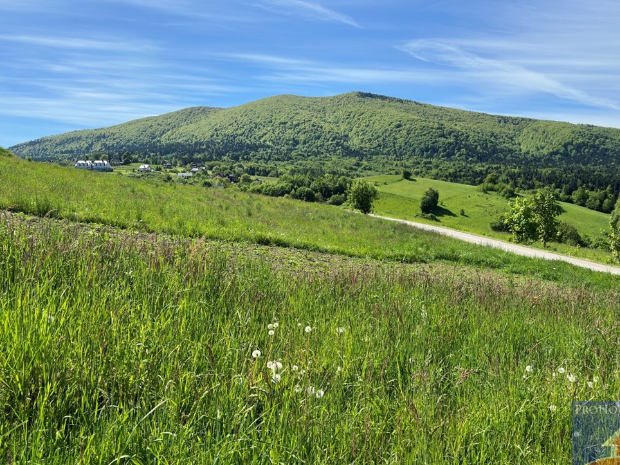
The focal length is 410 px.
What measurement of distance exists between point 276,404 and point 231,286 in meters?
2.63

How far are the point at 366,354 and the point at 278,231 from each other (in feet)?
42.5

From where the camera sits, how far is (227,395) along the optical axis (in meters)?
2.75

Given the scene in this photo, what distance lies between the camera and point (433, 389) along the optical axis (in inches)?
129

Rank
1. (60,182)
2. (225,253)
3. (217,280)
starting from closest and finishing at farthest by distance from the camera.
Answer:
(217,280), (225,253), (60,182)

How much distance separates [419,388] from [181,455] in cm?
190

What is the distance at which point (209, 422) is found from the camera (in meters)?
2.60

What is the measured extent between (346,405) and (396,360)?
0.87 metres

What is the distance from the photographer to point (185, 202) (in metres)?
20.5

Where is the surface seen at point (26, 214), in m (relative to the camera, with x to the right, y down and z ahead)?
(-7.63, -0.49, 11.13)

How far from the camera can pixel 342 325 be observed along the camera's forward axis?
460 centimetres

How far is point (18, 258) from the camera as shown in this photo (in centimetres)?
467

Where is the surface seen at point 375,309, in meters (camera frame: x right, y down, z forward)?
(0.81, 0.95, 5.03)

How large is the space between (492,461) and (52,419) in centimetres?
282

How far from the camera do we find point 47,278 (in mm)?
4466

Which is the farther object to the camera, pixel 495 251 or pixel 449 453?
pixel 495 251

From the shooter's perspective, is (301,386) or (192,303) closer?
(301,386)

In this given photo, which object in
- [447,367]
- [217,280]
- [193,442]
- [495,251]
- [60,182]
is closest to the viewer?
[193,442]

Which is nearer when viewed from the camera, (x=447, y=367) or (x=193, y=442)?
(x=193, y=442)

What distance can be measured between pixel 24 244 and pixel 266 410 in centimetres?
400

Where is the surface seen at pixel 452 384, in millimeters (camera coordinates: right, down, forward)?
(1285, 1374, 3686)

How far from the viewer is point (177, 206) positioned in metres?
17.9

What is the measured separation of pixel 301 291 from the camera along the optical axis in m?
5.48
